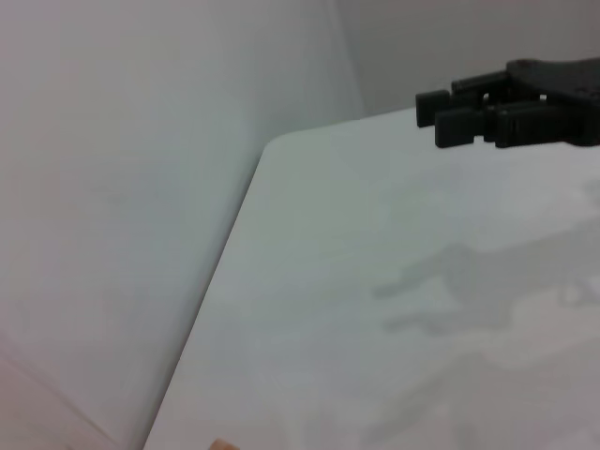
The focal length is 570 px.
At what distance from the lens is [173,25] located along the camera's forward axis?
0.508 metres

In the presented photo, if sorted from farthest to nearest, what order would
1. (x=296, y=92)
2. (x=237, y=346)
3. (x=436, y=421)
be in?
(x=296, y=92) > (x=237, y=346) > (x=436, y=421)

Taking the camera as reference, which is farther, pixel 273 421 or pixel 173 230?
pixel 173 230

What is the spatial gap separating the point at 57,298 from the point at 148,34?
9.20 inches

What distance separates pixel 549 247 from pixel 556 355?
94mm

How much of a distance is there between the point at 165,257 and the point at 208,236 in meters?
0.072

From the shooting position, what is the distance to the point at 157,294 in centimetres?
45.3

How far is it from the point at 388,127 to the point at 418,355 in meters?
0.295

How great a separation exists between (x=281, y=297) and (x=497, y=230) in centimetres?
17.6

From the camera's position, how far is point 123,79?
17.21 inches

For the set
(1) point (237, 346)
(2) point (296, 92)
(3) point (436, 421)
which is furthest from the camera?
(2) point (296, 92)

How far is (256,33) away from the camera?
671 mm

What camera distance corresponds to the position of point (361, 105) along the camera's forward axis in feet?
3.544

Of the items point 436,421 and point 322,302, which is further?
point 322,302

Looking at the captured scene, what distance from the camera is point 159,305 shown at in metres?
0.455

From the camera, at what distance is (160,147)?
475 millimetres

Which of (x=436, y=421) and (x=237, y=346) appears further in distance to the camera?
(x=237, y=346)

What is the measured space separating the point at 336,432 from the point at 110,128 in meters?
0.263

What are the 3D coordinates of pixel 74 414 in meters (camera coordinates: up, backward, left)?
(-0.119, -0.366, 0.139)

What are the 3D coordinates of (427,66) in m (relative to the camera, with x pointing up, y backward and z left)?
(0.284, -1.010, -0.234)

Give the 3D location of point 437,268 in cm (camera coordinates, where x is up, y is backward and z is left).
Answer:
(-3.1, -43.1, -10.8)

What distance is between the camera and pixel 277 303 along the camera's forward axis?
1.493 feet

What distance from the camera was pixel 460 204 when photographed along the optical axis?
1.564 ft
